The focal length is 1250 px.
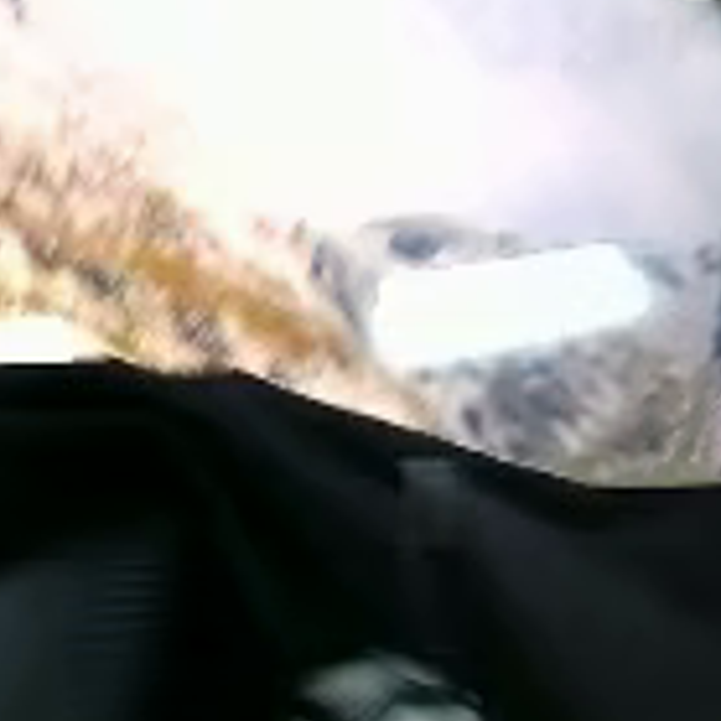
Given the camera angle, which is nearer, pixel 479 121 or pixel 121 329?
pixel 121 329

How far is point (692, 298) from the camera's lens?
917mm

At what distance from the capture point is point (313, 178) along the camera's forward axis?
2.436 ft

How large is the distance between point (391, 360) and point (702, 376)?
0.28 metres

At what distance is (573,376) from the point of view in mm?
805

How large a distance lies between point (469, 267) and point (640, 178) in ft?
0.71

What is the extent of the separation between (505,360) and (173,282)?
22.8cm

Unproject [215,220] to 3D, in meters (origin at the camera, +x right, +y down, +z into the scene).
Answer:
(-0.080, -0.078, 0.684)

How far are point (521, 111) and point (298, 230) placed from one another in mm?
250

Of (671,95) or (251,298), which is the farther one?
(671,95)

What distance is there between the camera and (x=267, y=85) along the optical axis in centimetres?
75.2

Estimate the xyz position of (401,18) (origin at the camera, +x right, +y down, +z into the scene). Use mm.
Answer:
(29, -236, 856)

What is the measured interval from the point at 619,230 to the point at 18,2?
450 mm

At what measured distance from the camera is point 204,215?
2.232ft

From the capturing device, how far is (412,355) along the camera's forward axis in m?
0.73

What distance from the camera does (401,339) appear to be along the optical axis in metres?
0.73

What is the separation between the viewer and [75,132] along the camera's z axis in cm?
65.2

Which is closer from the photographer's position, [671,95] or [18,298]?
[18,298]

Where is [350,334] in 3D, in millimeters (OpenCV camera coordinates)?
(-6, -15, 707)

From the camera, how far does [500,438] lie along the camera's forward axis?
0.75m

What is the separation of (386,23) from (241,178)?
20.3 centimetres
